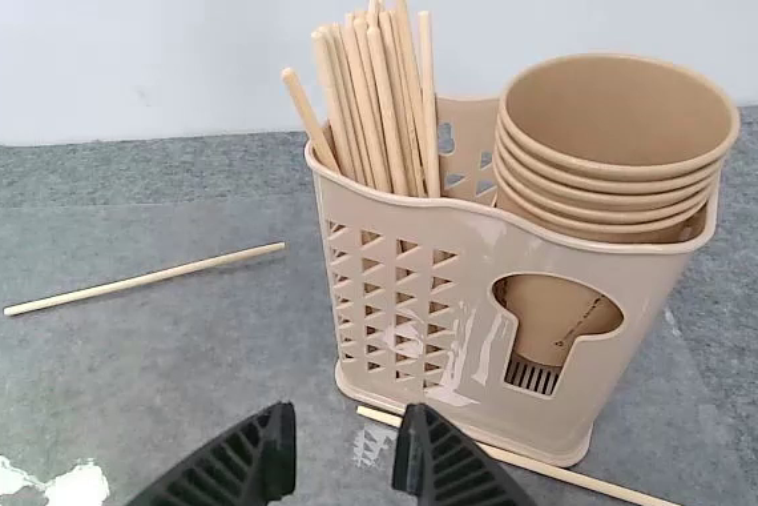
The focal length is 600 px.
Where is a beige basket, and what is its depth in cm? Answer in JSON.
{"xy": [426, 333], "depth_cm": 27.4}
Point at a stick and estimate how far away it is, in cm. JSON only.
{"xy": [150, 278], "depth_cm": 41.0}
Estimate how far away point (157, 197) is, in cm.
46.9
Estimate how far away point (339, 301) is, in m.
0.288
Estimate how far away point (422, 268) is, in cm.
24.3
